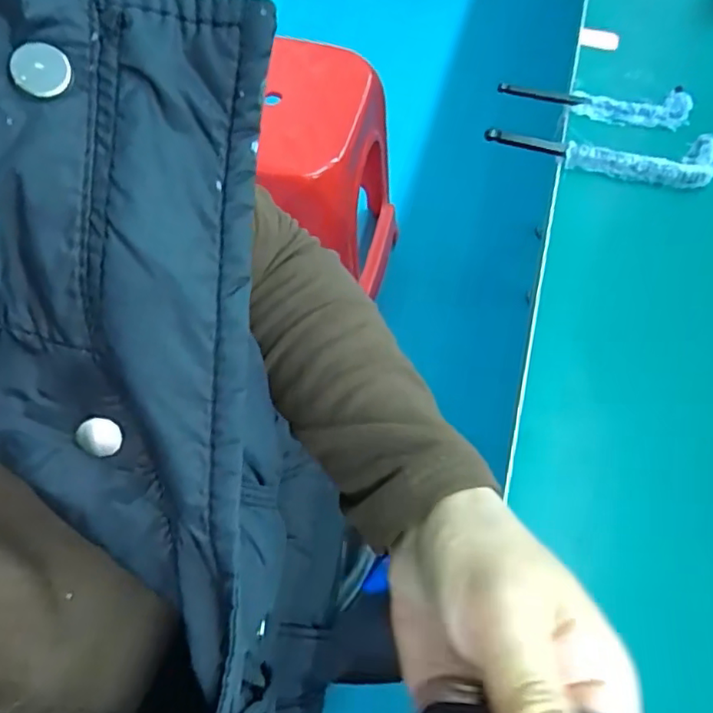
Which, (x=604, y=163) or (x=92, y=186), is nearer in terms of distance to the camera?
(x=92, y=186)

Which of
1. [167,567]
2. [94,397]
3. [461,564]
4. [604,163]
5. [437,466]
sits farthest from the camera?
[604,163]

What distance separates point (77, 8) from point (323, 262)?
22.4cm

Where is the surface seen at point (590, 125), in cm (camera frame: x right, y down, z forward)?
(20.6, -20.4, 50.5)

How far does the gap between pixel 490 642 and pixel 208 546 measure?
101mm

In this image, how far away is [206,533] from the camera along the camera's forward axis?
13.5cm

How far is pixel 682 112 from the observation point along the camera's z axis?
1.635 feet

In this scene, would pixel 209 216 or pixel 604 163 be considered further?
pixel 604 163

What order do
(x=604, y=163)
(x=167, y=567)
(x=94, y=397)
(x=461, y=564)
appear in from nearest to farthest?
1. (x=94, y=397)
2. (x=167, y=567)
3. (x=461, y=564)
4. (x=604, y=163)

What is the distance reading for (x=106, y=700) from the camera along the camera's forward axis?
0.18 meters

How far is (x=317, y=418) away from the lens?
28.9cm

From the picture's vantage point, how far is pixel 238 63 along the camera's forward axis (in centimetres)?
11.9

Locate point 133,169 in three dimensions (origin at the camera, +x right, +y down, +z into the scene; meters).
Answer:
(-0.044, -0.037, 0.112)

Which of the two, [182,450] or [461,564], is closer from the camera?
[182,450]

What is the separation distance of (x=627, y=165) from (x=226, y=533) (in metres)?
0.46

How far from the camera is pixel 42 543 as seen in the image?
0.17m

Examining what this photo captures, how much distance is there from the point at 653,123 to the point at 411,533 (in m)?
0.44

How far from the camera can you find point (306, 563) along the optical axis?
1.282ft

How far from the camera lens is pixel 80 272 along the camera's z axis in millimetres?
115

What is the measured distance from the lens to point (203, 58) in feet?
0.39

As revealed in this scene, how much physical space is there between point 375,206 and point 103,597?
126.3cm

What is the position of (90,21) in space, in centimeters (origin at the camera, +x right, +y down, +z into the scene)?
(-5.4, -6.8, 11.3)
